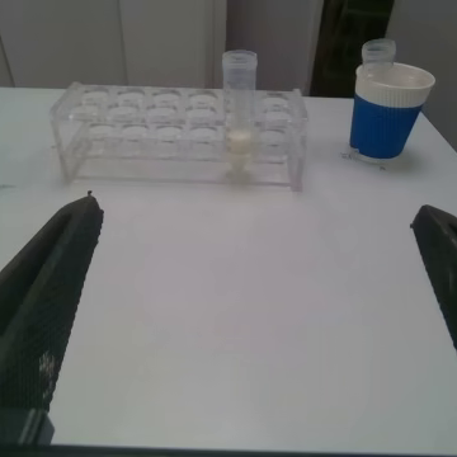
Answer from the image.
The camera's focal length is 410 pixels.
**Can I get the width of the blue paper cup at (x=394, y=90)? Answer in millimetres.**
61 millimetres

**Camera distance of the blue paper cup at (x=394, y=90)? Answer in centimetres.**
40 centimetres

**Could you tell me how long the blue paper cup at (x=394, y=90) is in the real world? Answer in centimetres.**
10 centimetres

